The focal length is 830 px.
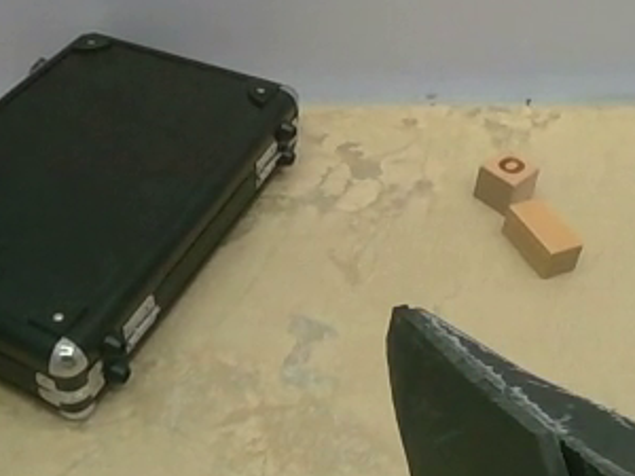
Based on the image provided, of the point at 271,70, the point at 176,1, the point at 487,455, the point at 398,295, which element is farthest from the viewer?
the point at 271,70

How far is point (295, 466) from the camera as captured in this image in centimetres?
46.8

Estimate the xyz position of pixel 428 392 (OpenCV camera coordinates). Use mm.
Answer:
(16, 23, 131)

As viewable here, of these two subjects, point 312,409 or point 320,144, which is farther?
point 320,144

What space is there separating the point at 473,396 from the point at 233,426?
1.269 feet

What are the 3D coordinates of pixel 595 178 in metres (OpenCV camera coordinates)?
(0.208, -0.046, 0.660)

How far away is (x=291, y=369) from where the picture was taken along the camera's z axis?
1.686 feet

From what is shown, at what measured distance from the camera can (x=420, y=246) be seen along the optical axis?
0.598 metres

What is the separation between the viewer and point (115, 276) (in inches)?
18.79

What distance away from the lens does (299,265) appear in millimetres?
577

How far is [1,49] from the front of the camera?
691 mm

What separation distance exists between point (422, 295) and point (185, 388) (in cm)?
17.0

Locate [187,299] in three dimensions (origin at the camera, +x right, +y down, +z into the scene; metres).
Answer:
(-0.088, 0.041, 0.549)

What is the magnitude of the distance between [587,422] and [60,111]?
551 mm

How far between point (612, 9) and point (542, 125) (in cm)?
11.0

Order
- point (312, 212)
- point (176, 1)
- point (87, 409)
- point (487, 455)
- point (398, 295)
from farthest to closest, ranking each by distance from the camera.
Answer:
point (176, 1) > point (312, 212) > point (398, 295) > point (87, 409) > point (487, 455)

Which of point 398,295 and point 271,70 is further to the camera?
point 271,70

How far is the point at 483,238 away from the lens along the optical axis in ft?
1.990

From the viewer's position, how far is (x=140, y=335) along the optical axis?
19.43 inches

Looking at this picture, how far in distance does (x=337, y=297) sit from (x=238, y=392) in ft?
0.326

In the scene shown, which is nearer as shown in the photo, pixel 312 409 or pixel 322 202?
pixel 312 409

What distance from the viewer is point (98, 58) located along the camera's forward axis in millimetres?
642
